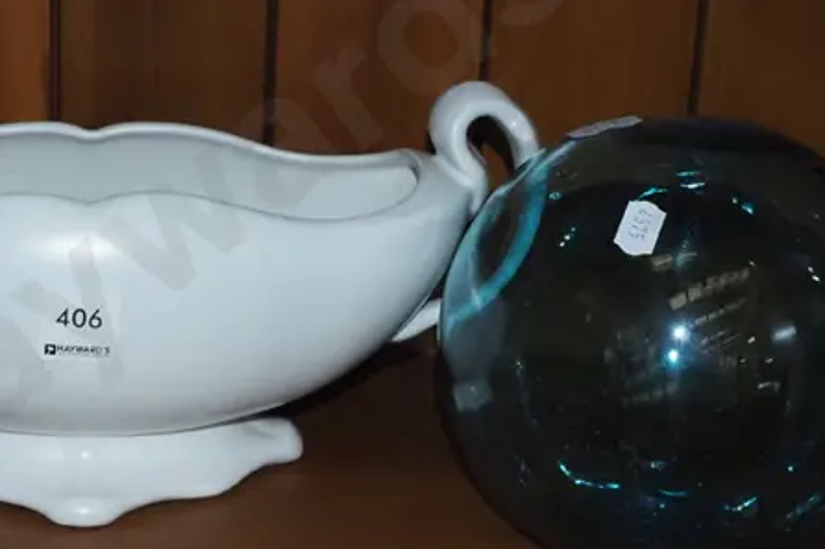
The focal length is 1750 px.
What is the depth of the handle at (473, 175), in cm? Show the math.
Opposite edges: (468, 80), (428, 330)
True size ~ 9.8 cm
Size in the image = sqrt((468 - 428)**2 + (330 - 80)**2) = 253 px
Depth = focal length * true size / size in the image = 1750 * 9.8 / 253 = 67.8 cm
